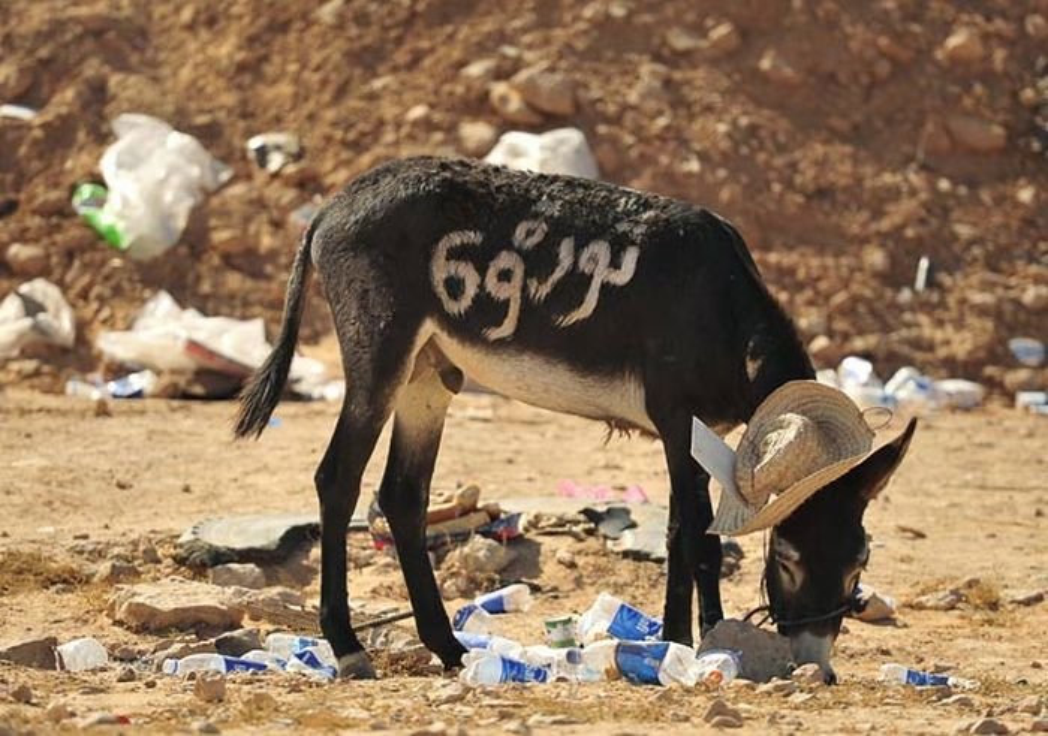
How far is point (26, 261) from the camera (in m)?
32.750
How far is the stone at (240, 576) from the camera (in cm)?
1876.6
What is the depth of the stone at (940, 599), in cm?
1932.8
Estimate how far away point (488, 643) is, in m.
16.047
